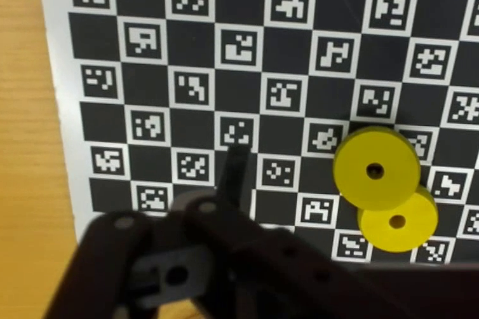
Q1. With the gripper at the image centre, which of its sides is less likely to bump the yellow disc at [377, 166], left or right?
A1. Left.

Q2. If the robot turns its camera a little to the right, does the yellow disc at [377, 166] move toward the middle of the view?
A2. Yes.

